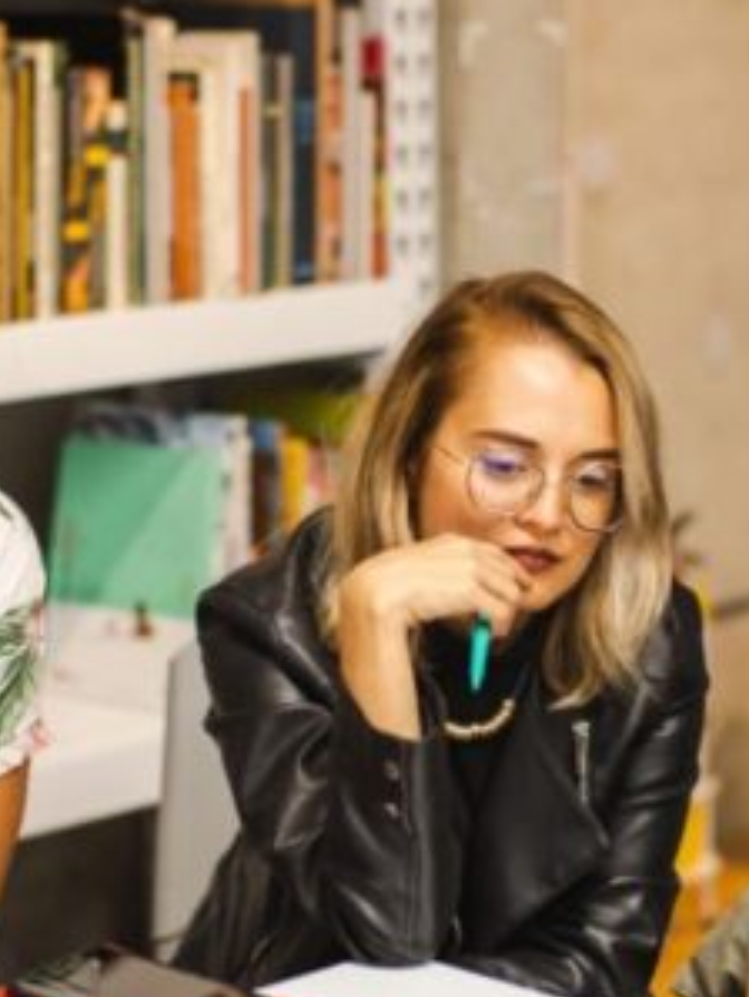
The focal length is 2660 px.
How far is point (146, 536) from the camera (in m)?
3.176
